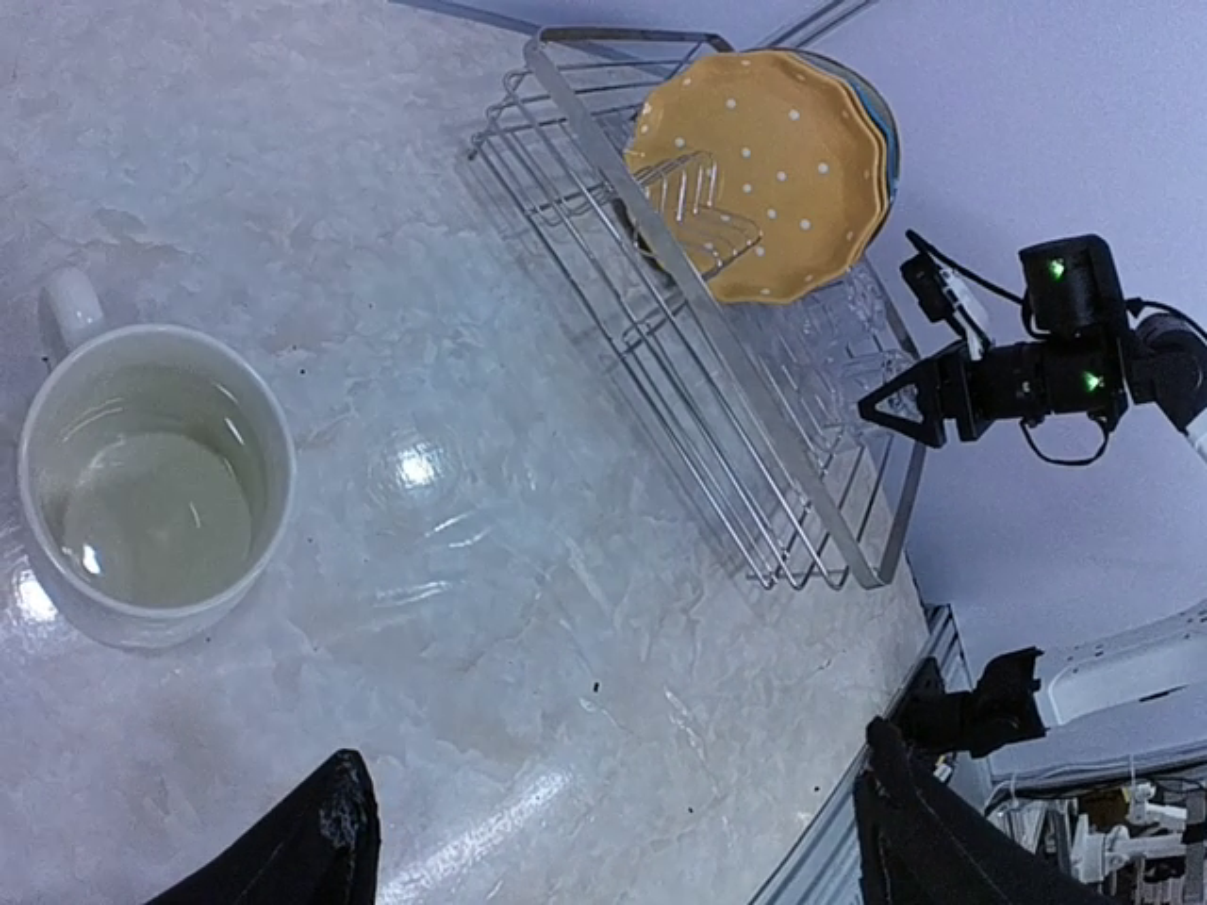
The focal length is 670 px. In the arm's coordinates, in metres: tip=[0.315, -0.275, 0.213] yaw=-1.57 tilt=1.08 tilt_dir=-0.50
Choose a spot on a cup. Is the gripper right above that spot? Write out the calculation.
Cup: pixel (157, 466)
Where the gripper would land: (275, 739)
Gap right in the image ≈ -0.068 m
Gap up in the image ≈ 0.099 m
Image right, in the arm's axes = (cos(yaw), sin(yaw)) = (cos(-1.57), sin(-1.57)) = (0.001, -1.000)
Image up, in the arm's axes = (-sin(yaw), cos(yaw)) = (1.000, 0.001)
Move = gap right * image right + gap up * image up = -0.068 * (0.001, -1.000) + 0.099 * (1.000, 0.001) = (0.099, 0.068) m
Goal = tip + move = (0.315, -0.275) + (0.099, 0.068) = (0.414, -0.207) m
Length of the move = sqrt(0.099^2 + 0.068^2) = 0.120 m
Lined up (within 0.02 m)? 0.120 >= 0.02, so no
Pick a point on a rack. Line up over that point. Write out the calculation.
Rack: pixel (794, 453)
Where the gripper would land: (275, 739)
Gap right in the image ≈ 0.227 m
Gap up in the image ≈ 0.157 m
Image right, in the arm's axes = (cos(yaw), sin(yaw)) = (cos(-1.57), sin(-1.57)) = (0.001, -1.000)
Image up, in the arm's axes = (-sin(yaw), cos(yaw)) = (1.000, 0.001)
Move = gap right * image right + gap up * image up = 0.227 * (0.001, -1.000) + 0.157 * (1.000, 0.001) = (0.157, -0.227) m
Goal = tip + move = (0.315, -0.275) + (0.157, -0.227) = (0.472, -0.502) m
Length of the move = sqrt(0.157^2 + (-0.227)^2) = 0.276 m
Lined up before the move (within 0.02 m)? 0.276 >= 0.02, so no
